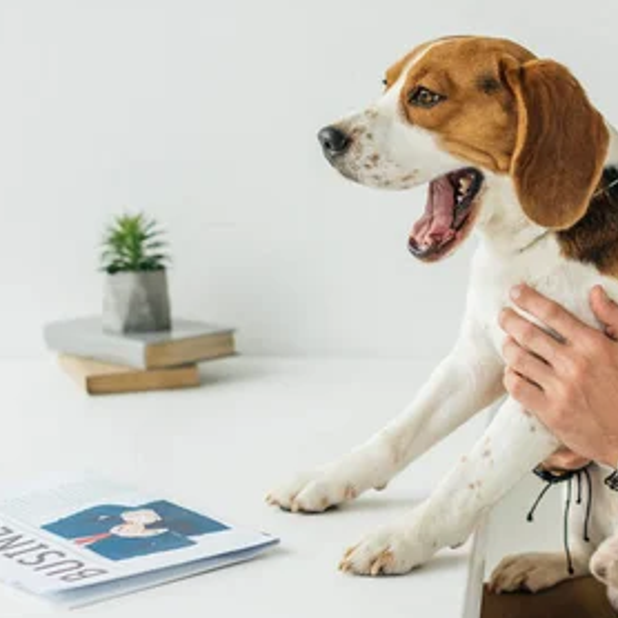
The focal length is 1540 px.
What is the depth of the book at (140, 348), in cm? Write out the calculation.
Endpoints: (45, 341), (235, 345)
Actual size ~ 25.4 cm
Size in the image = sqrt((235 - 45)**2 + (345 - 341)**2) = 190 px
Distance = focal length * actual size / size in the image = 1540 * 25.4 / 190 = 205.9 cm
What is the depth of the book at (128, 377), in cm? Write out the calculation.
Endpoints: (59, 365), (200, 377)
Actual size ~ 18.5 cm
Size in the image = sqrt((200 - 59)**2 + (377 - 365)**2) = 142 px
Distance = focal length * actual size / size in the image = 1540 * 18.5 / 142 = 200.6 cm
